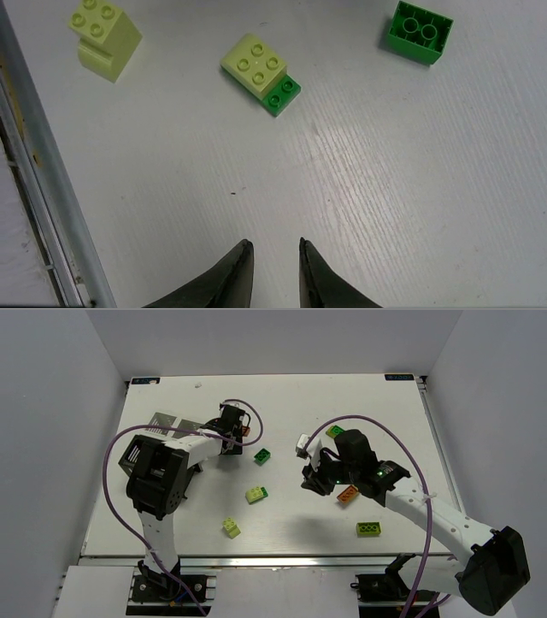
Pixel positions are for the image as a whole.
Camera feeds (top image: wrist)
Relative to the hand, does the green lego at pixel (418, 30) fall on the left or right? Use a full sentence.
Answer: The green lego at pixel (418, 30) is positioned to the gripper's right.
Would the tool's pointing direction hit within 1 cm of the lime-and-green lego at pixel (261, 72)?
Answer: Nope.
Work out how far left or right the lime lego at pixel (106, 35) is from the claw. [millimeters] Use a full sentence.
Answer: Lining my fingers up with the lime lego at pixel (106, 35) takes a sideways move of 135 mm to the left.
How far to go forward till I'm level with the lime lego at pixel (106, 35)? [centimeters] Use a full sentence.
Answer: The along-axis distance from the fingertips to the lime lego at pixel (106, 35) works out to 18.8 cm.
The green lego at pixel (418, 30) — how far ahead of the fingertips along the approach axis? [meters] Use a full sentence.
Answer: The approach-axis offset between the TCP and the green lego at pixel (418, 30) is 0.216 m.
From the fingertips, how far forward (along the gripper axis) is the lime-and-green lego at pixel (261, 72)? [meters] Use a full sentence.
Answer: The approach depth from the fingertips to the lime-and-green lego at pixel (261, 72) is about 0.173 m.
